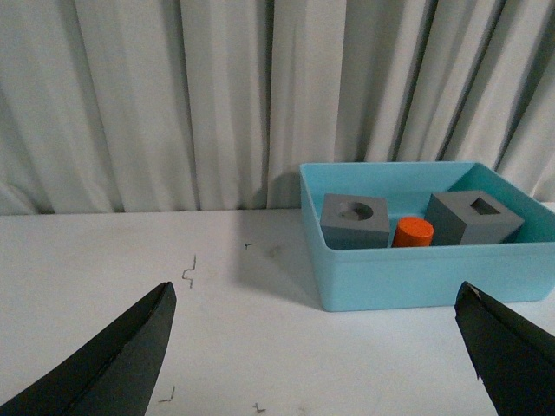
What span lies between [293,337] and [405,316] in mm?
142

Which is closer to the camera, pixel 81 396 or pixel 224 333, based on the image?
pixel 81 396

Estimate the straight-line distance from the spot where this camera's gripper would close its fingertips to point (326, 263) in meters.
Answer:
0.288

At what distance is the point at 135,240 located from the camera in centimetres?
55.5

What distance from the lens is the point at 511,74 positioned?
0.533m

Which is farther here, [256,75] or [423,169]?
[423,169]

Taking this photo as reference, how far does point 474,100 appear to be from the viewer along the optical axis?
0.547 meters

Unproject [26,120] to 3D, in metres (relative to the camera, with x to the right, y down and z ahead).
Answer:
(-0.372, -0.138, 0.509)

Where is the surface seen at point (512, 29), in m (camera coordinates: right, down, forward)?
(0.334, -0.261, 0.487)

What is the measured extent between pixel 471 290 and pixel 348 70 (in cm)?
48.7

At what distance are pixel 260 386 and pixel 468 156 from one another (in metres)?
0.515

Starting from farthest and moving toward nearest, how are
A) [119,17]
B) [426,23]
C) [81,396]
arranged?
[426,23]
[119,17]
[81,396]

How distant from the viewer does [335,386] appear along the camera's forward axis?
0.346m

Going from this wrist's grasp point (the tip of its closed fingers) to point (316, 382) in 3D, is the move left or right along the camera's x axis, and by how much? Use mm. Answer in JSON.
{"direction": "right", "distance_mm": 30}

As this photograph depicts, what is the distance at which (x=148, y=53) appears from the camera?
47.3cm

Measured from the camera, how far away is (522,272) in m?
0.408

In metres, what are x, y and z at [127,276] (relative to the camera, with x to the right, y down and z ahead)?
(-0.209, 0.089, 0.482)

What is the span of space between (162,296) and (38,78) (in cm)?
53.4

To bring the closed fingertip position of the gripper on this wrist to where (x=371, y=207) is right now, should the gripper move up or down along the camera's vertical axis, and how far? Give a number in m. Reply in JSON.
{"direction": "up", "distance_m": 0.029}

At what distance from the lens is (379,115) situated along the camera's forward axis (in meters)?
0.552

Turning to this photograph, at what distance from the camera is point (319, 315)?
0.427 metres

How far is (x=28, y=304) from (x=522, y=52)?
77.8 centimetres

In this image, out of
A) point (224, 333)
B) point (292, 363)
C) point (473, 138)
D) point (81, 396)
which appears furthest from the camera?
point (473, 138)

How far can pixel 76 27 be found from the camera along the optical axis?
1.512 feet

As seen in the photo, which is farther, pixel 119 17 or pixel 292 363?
pixel 119 17

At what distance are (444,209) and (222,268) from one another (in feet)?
1.080

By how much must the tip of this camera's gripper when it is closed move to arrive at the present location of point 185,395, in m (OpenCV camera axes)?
(-0.099, 0.158, 0.236)
